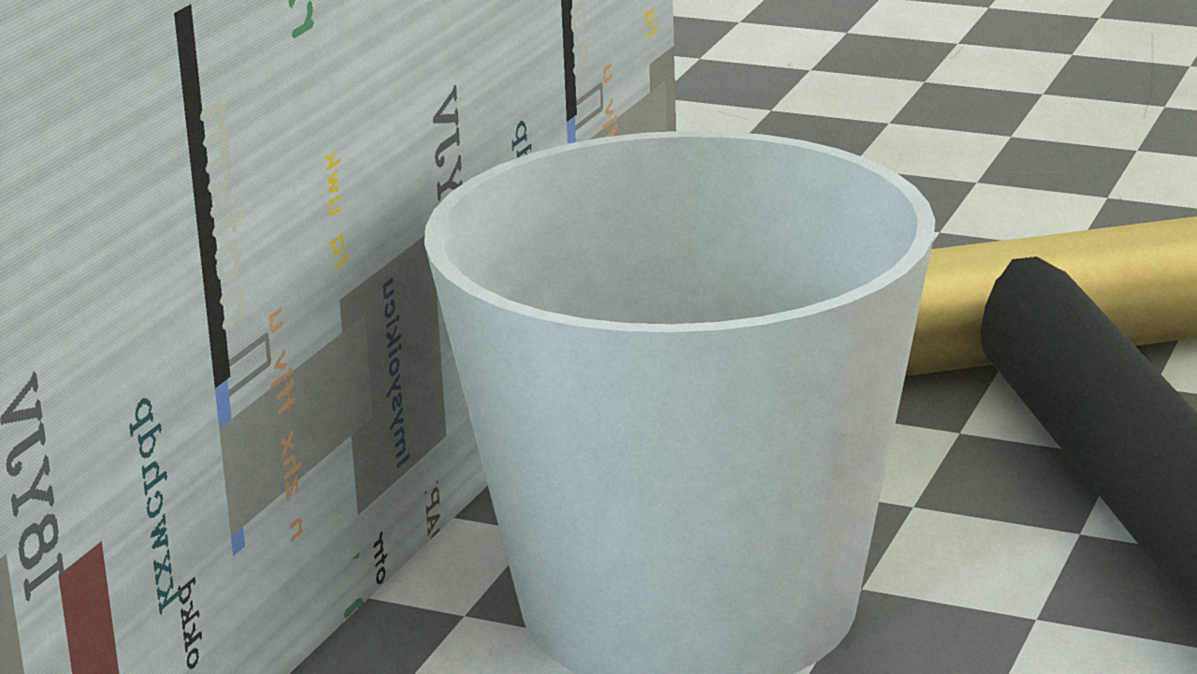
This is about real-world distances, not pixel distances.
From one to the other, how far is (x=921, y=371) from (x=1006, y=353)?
0.03m

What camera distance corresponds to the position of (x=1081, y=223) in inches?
26.09

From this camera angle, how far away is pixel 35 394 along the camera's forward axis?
0.41 meters

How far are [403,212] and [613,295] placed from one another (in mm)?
45

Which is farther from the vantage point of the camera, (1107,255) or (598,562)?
(1107,255)

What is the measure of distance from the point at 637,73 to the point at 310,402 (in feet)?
0.45

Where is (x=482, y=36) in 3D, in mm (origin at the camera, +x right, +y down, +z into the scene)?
(-22, -57, 519)

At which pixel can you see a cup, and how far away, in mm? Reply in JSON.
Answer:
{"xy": [691, 429], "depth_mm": 447}

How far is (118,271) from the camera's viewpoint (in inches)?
16.60

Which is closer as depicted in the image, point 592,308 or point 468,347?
point 468,347

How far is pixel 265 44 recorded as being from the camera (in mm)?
450

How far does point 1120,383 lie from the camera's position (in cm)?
52.8

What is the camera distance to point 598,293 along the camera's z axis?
0.52 metres

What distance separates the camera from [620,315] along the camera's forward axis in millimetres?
520

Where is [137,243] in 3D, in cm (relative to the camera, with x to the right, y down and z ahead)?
(-7.2, -1.5, 42.5)

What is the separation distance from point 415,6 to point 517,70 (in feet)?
0.15

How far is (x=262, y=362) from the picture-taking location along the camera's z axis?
46.5cm

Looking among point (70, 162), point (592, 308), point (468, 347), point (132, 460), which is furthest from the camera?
point (592, 308)
